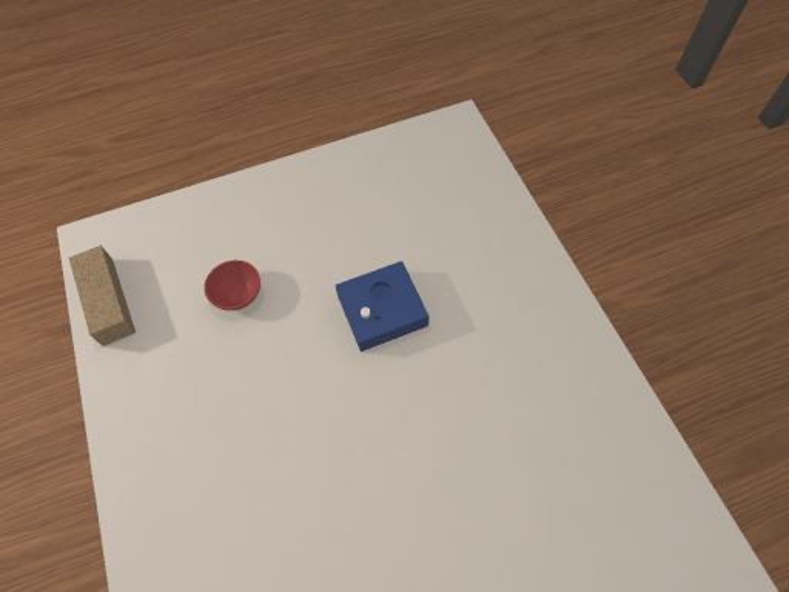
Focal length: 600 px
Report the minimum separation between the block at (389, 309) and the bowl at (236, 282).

13 centimeters

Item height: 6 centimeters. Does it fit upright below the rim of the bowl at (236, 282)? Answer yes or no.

No

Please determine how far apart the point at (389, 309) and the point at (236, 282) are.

30 centimeters

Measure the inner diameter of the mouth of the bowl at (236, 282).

9 centimeters

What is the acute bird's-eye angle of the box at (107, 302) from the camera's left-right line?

64°

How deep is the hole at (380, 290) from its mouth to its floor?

1 centimeter

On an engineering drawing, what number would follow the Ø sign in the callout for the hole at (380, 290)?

4 centimeters

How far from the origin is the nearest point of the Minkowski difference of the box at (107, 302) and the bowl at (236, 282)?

14 centimeters

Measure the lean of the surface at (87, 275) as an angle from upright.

90°

